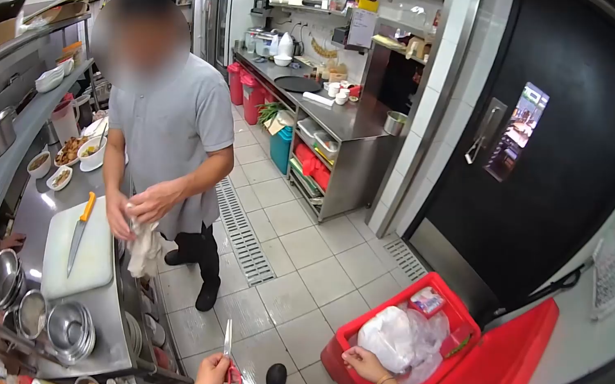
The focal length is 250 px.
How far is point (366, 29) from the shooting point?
5.132 ft

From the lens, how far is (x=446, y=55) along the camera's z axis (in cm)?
102.6

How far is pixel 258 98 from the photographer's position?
2587 millimetres

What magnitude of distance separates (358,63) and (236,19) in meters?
1.912

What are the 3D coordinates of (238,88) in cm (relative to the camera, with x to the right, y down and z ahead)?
(-87.7, -133.6, 295.8)

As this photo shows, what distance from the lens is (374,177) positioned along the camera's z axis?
1889 mm

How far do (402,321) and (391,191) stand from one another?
0.951 meters

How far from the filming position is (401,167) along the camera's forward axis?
1543 millimetres

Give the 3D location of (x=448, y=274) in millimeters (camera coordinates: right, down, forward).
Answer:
(1111, 632, 1686)

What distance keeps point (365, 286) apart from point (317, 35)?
2.314 meters

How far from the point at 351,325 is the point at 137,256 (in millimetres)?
831

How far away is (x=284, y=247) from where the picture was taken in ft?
5.723

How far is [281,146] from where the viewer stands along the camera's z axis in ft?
6.944

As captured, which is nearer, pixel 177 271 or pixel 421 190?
pixel 177 271

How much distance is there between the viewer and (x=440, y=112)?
1.219 m

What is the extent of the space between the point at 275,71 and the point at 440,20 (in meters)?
1.758

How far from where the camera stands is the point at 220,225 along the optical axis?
1.793 m

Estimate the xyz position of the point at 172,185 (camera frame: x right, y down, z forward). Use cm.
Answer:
(-30.7, -1.8, 51.4)

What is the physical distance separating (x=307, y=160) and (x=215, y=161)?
1117mm

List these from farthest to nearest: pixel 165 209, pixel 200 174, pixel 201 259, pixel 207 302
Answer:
pixel 207 302 → pixel 201 259 → pixel 200 174 → pixel 165 209

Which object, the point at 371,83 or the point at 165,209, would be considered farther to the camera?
the point at 371,83

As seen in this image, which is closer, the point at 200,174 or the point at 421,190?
the point at 200,174

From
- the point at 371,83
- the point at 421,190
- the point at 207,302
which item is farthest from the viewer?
the point at 371,83
